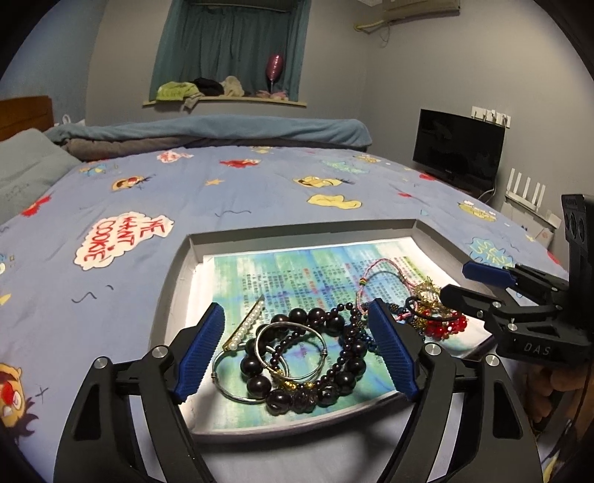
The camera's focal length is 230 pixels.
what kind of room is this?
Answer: a bedroom
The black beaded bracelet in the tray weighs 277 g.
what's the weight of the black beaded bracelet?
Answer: The black beaded bracelet weighs 277 g.
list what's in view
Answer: A gray tray with beaded bracelets and bangles, black gripper jaws with blue pads, a bed with patterned bedding, a TV, a router, curtains and a balloon.
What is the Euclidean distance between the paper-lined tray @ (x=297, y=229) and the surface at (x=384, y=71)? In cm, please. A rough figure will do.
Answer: Approximately 248 cm
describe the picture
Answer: Black grippers with blue pads reach toward a gray tray of bracelets and bangles sitting on a bed, with a TV and a curtained window behind.
